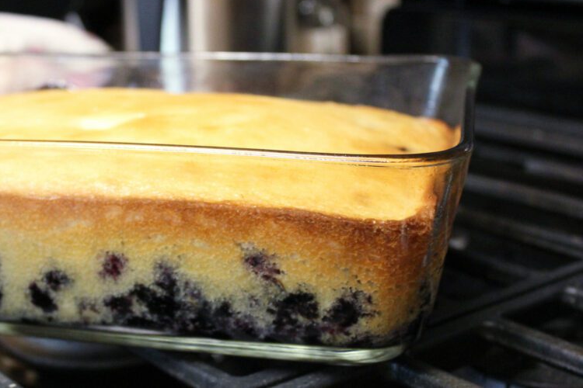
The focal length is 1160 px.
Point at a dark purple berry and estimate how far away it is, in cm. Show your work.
Location: (294, 313)
Edges: (277, 330), (313, 295)
Span in the image = sqrt((313 - 277)**2 + (330 - 295)**2) = 50 px
Real span ~ 1.7 cm
Depth = focal length * real span / span in the image = 1160 * 1.7 / 50 = 39.4 cm
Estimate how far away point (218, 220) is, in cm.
37.4
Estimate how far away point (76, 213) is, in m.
0.384
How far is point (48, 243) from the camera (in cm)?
38.9
